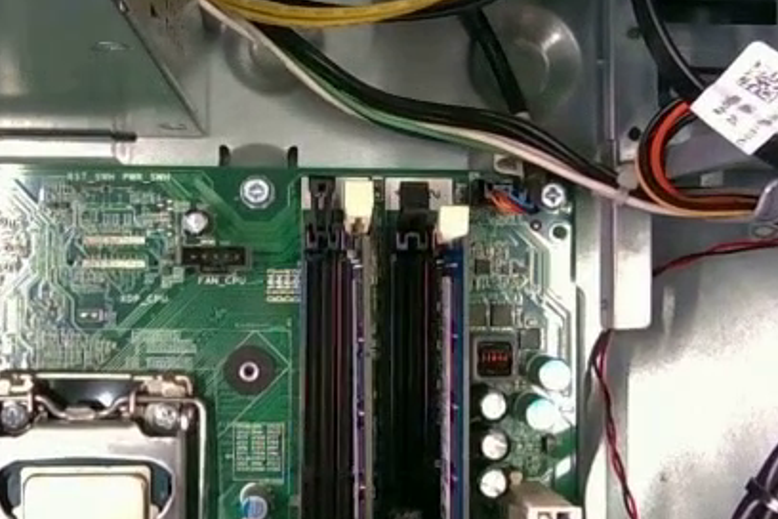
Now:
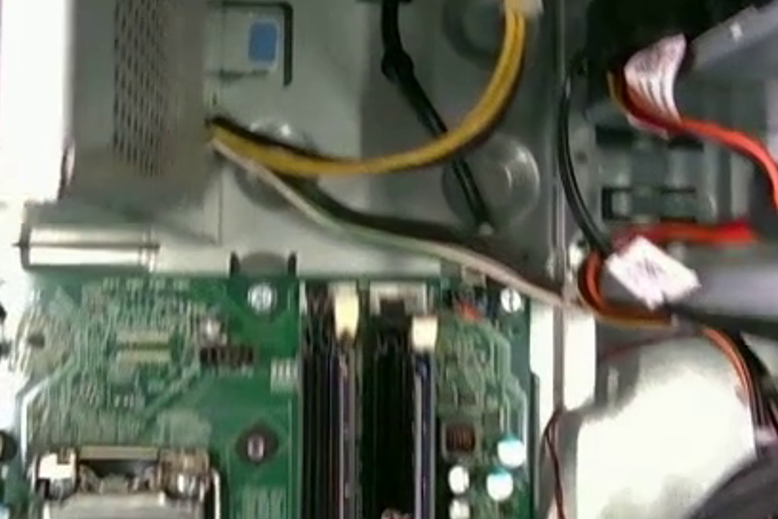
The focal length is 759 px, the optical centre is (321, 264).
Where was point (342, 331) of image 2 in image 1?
[353, 223]
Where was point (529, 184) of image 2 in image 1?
[569, 67]
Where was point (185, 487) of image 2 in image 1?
[164, 419]
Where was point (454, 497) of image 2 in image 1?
[489, 426]
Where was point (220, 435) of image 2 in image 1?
[205, 357]
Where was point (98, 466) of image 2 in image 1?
[59, 393]
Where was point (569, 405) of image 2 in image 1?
[620, 326]
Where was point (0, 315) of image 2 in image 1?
out of view
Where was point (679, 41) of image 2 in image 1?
out of view
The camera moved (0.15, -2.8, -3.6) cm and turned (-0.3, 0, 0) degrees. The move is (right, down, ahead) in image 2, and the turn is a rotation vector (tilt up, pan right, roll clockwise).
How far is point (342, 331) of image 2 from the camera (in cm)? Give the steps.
Match in image 1: (353, 223)
Lens distortion: small
With the camera's turn undone = (353, 223) rotated by (0.3, 0, 0) degrees = (353, 219)
Parallax in y = 219 - 331 = -112 px
Pixels from centre = 219 - 264 = -45 px
Depth = (focal length · move down - pixels from centre · move ahead) / parallax = (759 · (-2.8) - (-45) · (-3.6)) / (-112) = (-2125.2 - 162) / (-112) = -2287.2 / (-112) = 20.4 cm
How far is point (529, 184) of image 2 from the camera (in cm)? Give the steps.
Match in image 1: (569, 67)
Lens distortion: small
With the camera's turn undone = (569, 67) rotated by (0.3, 0, 0) degrees = (569, 63)
Parallax in y = 63 - 184 = -121 px
Pixels from centre = 63 - 264 = -201 px
Depth = (focal length · move down - pixels from centre · move ahead) / parallax = (759 · (-2.8) - (-201) · (-3.6)) / (-121) = (-2125.2 - 723.6) / (-121) = -2848.8 / (-121) = 23.5 cm
